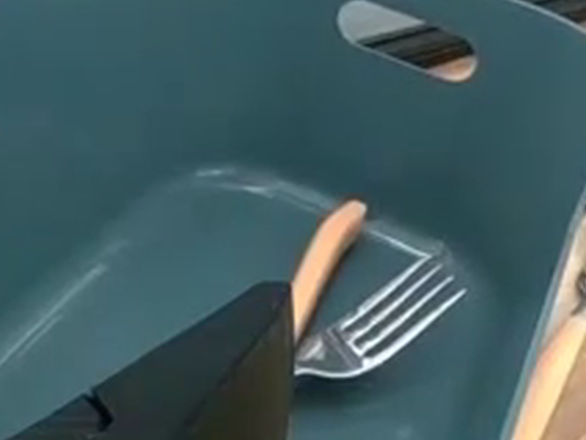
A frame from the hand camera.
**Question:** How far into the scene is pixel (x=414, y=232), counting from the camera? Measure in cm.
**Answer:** 38.5 cm

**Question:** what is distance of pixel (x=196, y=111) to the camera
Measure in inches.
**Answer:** 14.7 in

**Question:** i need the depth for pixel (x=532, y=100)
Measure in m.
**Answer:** 0.330 m

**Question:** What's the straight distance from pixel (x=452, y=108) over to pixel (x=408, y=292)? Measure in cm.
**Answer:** 7.6 cm

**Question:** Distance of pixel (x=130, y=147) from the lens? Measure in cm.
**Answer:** 35.1 cm

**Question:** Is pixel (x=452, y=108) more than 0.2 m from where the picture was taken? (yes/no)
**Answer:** Yes

